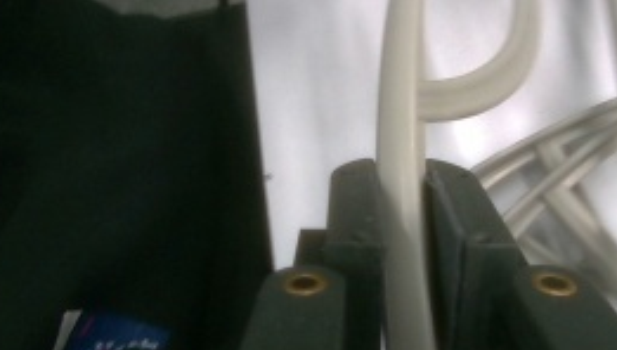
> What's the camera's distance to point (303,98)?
The estimated depth of point (303,98) from the camera is 9.9in.
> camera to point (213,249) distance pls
Point (213,249) sits 10.1in from the camera.
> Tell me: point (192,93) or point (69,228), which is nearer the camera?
When point (192,93) and point (69,228) are compared by distance to the camera, the closer is point (69,228).
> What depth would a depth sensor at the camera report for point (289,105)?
Point (289,105) appears at a camera distance of 9.9in.
